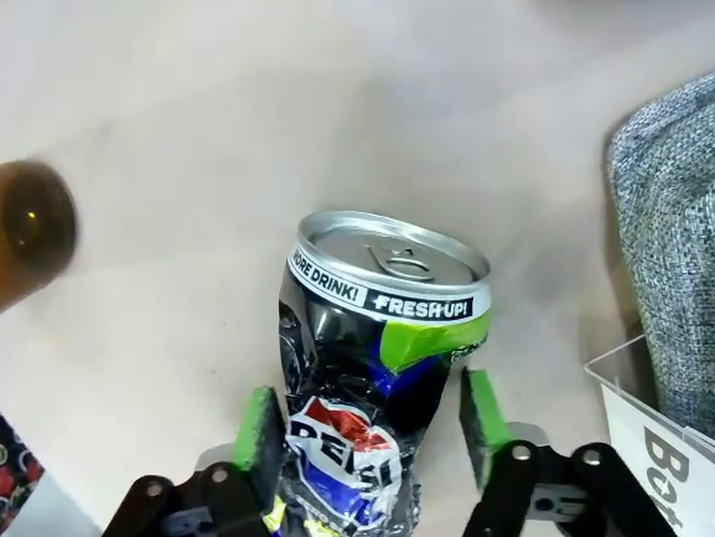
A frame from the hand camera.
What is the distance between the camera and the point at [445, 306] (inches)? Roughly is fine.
The range from the camera to the point at [445, 306] is 4 inches.
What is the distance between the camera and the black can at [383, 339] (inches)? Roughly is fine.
The range from the camera to the black can at [383, 339] is 4 inches.
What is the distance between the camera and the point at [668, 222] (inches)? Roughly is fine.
The range from the camera to the point at [668, 222] is 4 inches.
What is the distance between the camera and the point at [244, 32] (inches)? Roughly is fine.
The range from the camera to the point at [244, 32] is 5 inches.
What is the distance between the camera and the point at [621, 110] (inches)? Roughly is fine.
The range from the camera to the point at [621, 110] is 5 inches.
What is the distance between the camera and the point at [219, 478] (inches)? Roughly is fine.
The range from the camera to the point at [219, 478] is 4 inches.
